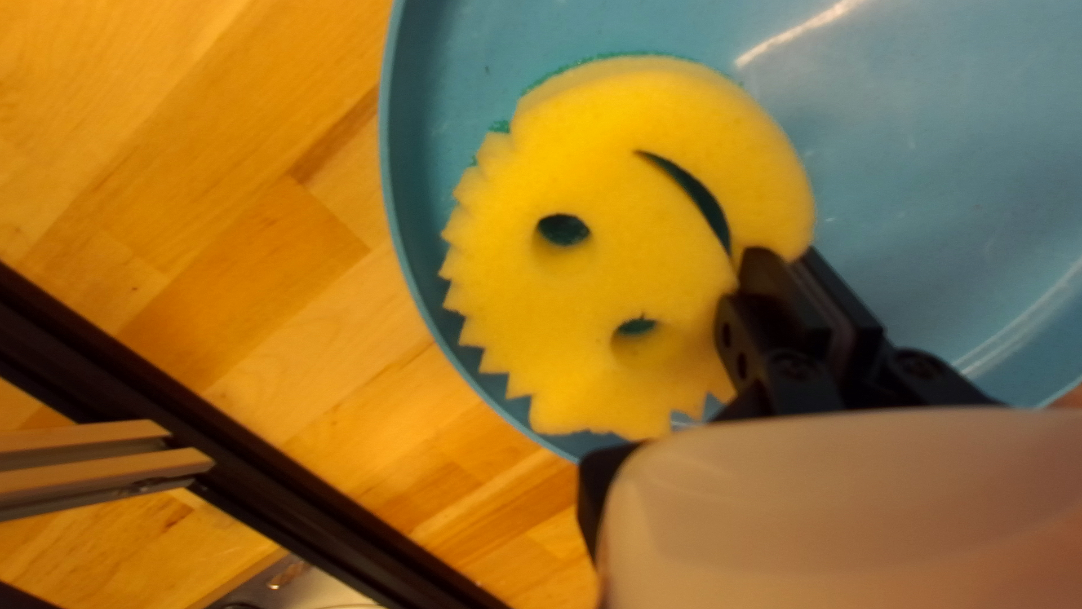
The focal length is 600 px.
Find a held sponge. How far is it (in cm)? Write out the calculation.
Location: (610, 260)
Edge pixels: (529, 422), (706, 67)
Apparent size = √((706 − 529)² + (422 − 67)²) = 397 px
Actual size ≈ 10.4 cm
Depth = focal length × actual size ÷ apparent size = 600 × 10.4 ÷ 397 = 15.7 cm
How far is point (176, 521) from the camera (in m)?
0.258
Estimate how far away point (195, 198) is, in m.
0.184
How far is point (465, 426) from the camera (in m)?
0.236
